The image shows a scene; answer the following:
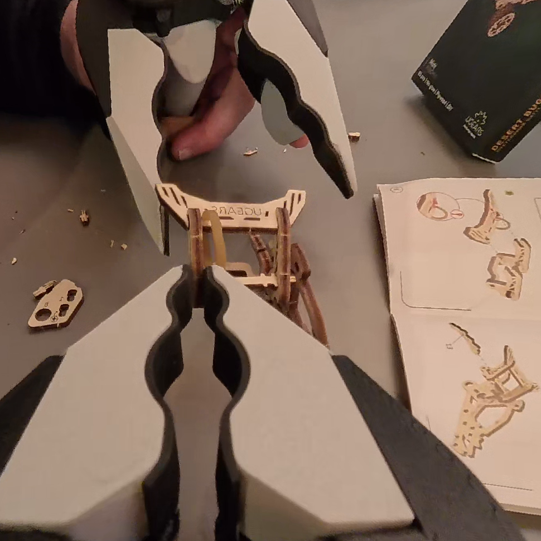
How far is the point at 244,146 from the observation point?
0.318 metres

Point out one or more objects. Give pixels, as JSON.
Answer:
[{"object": "pale rubber band", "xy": [212, 241]}]

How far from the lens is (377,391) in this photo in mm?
89

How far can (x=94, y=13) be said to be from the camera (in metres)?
0.206

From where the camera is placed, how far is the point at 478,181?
0.272 meters

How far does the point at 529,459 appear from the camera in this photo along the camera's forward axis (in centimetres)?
17.4

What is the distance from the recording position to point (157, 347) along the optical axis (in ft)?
0.304

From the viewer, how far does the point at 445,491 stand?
7.1cm

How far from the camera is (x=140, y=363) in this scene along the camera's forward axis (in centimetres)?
8.7
